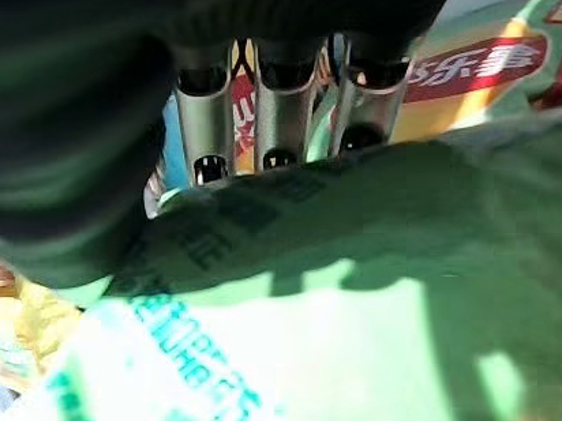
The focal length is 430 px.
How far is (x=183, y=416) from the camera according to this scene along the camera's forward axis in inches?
2.37

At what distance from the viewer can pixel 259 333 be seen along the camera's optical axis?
68 mm

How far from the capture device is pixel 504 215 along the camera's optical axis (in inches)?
3.11

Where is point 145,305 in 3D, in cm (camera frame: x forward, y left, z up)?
(7.4, 2.4, -1.7)

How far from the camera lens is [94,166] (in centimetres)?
6.1

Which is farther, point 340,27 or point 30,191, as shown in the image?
point 340,27

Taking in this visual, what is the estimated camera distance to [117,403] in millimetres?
62

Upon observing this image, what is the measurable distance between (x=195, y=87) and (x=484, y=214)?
79 millimetres

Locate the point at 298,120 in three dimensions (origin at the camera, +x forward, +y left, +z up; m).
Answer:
(0.140, -0.005, 0.027)

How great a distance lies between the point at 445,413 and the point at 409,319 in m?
0.014

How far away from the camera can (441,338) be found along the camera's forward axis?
6.3cm

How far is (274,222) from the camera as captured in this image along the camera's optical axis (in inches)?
3.34

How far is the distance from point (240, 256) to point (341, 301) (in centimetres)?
2.0

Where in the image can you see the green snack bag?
(340, 376)

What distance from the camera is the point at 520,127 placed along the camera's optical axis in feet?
0.334

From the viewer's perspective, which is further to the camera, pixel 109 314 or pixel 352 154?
pixel 352 154

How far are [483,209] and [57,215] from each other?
0.071 meters

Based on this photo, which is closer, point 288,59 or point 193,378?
point 193,378
